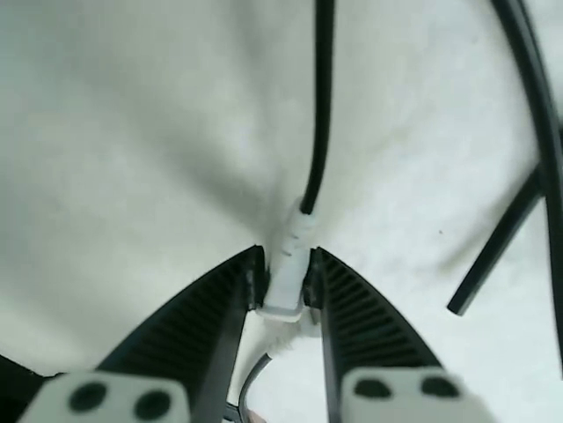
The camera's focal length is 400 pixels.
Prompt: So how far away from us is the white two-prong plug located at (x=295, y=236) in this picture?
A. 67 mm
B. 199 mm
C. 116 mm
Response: C. 116 mm

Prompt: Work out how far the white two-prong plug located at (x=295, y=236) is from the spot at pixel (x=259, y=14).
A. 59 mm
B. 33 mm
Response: A. 59 mm

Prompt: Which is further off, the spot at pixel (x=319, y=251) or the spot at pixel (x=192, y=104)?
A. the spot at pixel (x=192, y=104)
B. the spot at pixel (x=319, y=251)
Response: B. the spot at pixel (x=319, y=251)

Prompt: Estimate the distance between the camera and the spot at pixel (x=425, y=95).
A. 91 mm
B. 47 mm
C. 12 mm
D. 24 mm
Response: A. 91 mm

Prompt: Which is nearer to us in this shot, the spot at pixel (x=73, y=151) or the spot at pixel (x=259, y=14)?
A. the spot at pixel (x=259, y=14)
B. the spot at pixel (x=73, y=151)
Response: A. the spot at pixel (x=259, y=14)

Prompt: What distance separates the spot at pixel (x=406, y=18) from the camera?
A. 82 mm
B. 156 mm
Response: A. 82 mm

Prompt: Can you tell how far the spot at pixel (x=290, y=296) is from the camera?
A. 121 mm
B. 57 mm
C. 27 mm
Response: A. 121 mm

